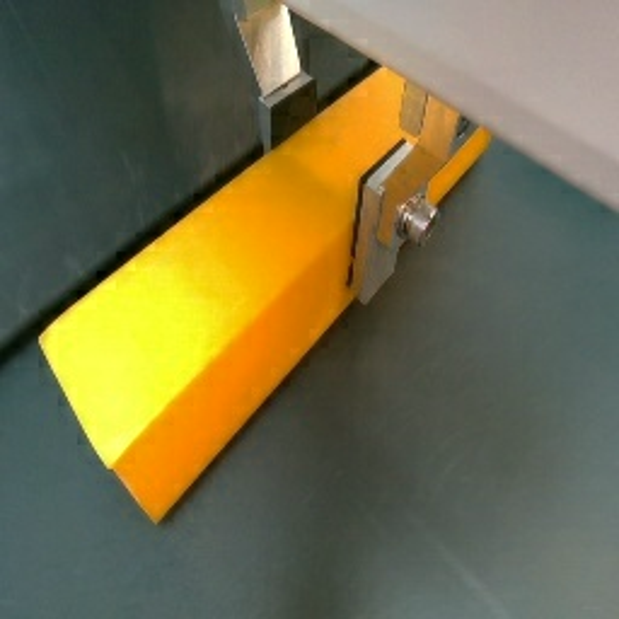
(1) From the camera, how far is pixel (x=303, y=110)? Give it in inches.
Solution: 5.4 in.
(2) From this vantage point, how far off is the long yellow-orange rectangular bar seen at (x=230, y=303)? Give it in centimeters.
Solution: Around 10.0 cm.
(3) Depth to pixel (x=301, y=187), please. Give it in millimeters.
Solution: 122 mm, roughly.
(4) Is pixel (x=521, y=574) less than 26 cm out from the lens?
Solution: yes
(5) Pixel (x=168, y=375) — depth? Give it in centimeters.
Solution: 9.0 cm or so.
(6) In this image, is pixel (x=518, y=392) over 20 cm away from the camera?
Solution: no
